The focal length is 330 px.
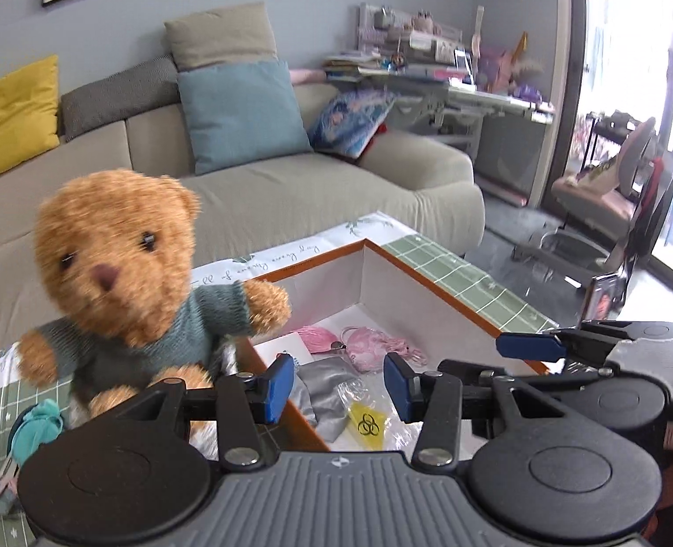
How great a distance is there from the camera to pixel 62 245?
0.134 m

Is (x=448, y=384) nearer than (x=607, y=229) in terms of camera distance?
Yes

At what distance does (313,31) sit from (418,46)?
0.537 m

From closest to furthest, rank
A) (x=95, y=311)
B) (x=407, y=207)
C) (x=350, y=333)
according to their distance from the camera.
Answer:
(x=95, y=311) < (x=350, y=333) < (x=407, y=207)

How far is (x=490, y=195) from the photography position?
2.003 metres

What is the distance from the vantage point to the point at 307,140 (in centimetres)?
116.1

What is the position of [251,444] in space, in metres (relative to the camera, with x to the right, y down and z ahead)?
(-0.018, 0.037, 0.062)

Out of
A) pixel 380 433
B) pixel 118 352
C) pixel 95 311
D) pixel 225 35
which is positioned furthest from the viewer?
pixel 225 35

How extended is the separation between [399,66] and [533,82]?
37.32 inches

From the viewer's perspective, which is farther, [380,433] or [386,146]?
[386,146]

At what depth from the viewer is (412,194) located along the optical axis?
0.916 m

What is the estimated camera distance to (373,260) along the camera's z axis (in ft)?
1.454

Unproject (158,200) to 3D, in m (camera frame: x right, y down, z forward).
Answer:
(-0.103, -0.043, 0.168)

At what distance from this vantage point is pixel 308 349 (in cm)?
41.6

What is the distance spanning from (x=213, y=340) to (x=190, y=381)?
5.4 centimetres

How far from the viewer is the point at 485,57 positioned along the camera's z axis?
156.3 centimetres

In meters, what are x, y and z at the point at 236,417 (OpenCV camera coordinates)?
(-0.025, 0.036, 0.074)

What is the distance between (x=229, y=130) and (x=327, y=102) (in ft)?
1.669

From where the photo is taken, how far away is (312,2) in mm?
1170

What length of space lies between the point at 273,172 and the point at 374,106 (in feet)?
1.520

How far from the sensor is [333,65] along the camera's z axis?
1333 mm

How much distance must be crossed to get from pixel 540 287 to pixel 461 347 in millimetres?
1114

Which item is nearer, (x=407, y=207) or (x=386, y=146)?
(x=407, y=207)
